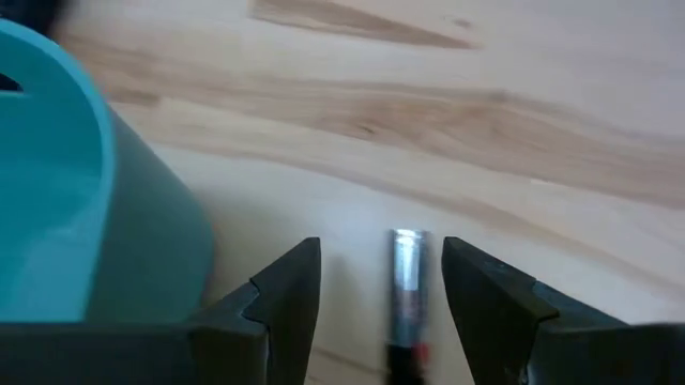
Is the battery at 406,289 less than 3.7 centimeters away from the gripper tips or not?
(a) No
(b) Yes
(b)
